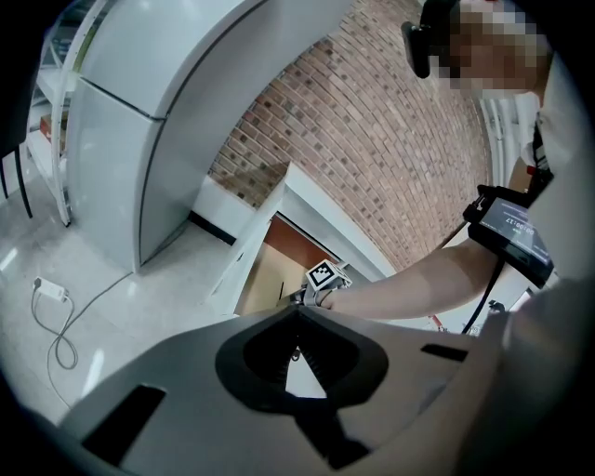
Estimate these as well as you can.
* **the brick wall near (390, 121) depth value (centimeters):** 62.8
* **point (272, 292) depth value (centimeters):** 41.5
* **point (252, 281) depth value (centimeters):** 38.8
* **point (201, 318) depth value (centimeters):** 55.6
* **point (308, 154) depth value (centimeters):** 76.1
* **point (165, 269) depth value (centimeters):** 57.3
